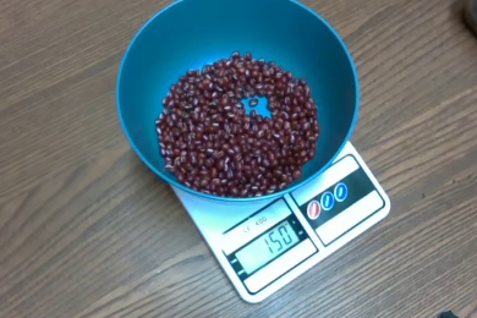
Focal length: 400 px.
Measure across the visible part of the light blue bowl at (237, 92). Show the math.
Physical size ≈ 16.9 cm
Edge pixels: (116, 94), (358, 94)
Apparent size = 358 − 116 = 242 px
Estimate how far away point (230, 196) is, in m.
0.311
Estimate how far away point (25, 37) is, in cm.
40.6
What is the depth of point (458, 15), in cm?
42.1
